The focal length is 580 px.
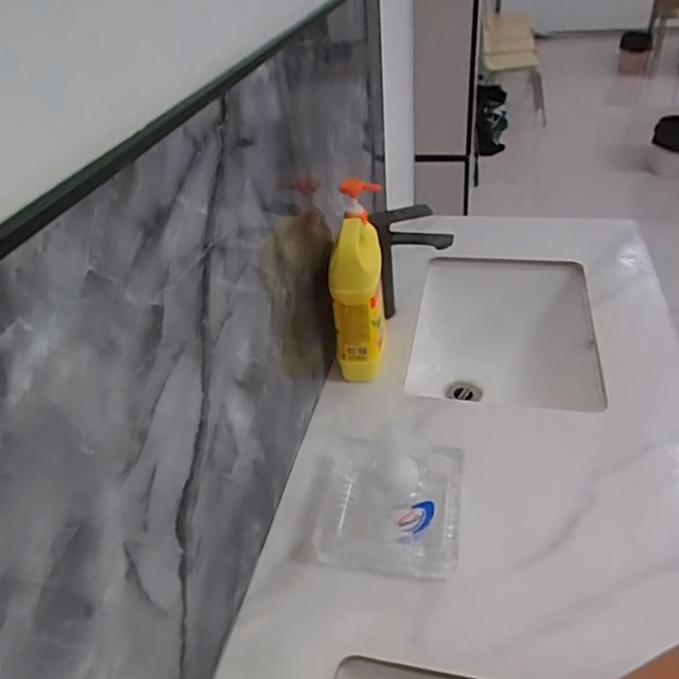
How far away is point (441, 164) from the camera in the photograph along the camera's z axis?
175.3cm

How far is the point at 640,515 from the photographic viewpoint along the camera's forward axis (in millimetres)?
617

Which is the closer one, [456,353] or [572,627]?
[572,627]

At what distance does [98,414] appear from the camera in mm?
342

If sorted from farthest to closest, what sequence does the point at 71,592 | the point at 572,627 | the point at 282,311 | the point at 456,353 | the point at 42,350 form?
the point at 456,353 > the point at 282,311 > the point at 572,627 > the point at 71,592 > the point at 42,350

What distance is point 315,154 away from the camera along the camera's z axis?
742 mm

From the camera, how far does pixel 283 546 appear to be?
2.049 feet

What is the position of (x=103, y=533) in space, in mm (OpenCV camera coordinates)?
(-145, 120, 358)

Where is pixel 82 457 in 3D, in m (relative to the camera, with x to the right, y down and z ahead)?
(-0.146, 0.067, 0.332)

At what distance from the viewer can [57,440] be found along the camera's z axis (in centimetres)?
31.1

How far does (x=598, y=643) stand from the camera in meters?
0.529

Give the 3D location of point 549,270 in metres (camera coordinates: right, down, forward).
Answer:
(0.383, -0.125, 1.061)

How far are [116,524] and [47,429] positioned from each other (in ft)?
0.329

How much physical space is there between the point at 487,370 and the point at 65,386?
80.9 cm

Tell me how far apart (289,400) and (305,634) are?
0.831 ft

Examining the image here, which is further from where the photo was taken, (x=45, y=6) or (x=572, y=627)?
(x=572, y=627)

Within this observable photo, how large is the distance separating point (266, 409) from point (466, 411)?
314 mm

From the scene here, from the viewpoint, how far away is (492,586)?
0.580 metres

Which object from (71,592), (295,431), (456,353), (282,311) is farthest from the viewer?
(456,353)

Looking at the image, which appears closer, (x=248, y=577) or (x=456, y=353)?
(x=248, y=577)

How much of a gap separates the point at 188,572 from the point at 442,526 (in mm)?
265

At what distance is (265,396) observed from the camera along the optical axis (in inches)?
23.83

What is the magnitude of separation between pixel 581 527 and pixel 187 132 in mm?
537
